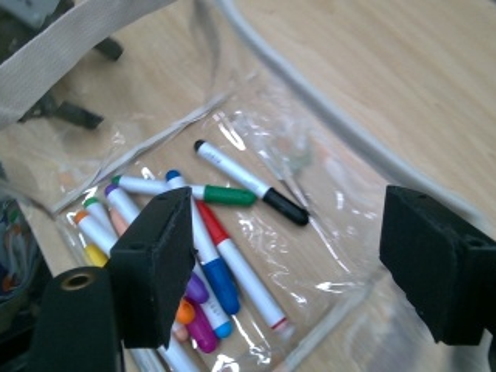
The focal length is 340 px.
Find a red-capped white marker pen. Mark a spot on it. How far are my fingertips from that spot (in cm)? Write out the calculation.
Where the fingertips would meet: pixel (284, 205), depth ≈ 11.2 cm
Red-capped white marker pen: pixel (267, 306), depth ≈ 27.3 cm
Ahead = object depth - fingertip depth = 27.3 - 11.2 = 16.1 cm
Right of the fingertips ≈ -0.1 cm
Down from the fingertips ≈ 9.1 cm
Straight-line distance = √(ahead² + right² + down²) = √(16.1² + (-0.1)² + 9.1²) = 18.5 cm
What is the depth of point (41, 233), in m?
0.310
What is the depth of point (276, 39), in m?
0.408
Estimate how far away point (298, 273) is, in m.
0.297
